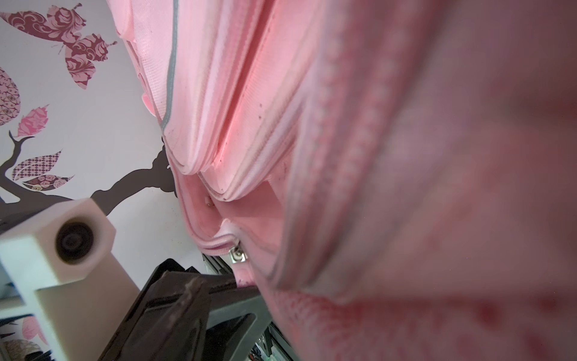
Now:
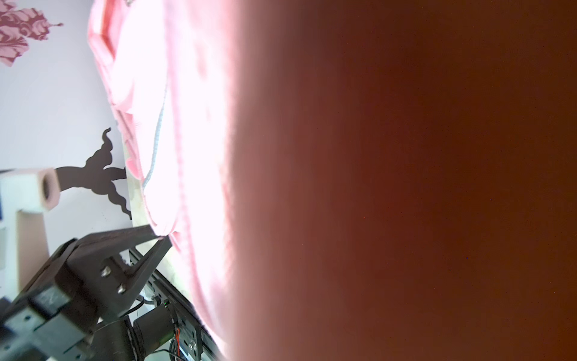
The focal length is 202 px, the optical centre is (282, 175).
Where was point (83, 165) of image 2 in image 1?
[150, 167]
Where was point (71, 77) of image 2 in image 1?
[131, 90]
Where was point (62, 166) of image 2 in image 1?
[136, 171]
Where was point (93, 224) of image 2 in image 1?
[168, 221]
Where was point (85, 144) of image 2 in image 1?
[151, 149]
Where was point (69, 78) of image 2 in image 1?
[130, 92]
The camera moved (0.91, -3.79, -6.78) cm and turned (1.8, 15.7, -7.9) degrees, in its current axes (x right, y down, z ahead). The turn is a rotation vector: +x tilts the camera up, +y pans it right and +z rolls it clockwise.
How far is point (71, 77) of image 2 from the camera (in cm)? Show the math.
Match in image 1: (131, 90)
Lens distortion: small, but non-square pixels can throw off triangulation
Depth ≈ 49.2 cm
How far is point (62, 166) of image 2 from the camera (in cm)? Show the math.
Match in image 1: (136, 171)
Lens distortion: small
Without the rotation = (136, 171) rotated by (-1.8, -15.7, 7.9) degrees = (31, 147)
Disparity in x = 31 − 62 = -31 px
Pixels from centre = 31 − 282 = -251 px
Depth = (focal length × move right − pixels from centre × move ahead) ÷ disparity = (202 × 0.91 − (-251) × (-6.78)) ÷ (-31) = (183.82 − 1701.78) ÷ (-31) = -1517.96 ÷ (-31) = 49.0 cm
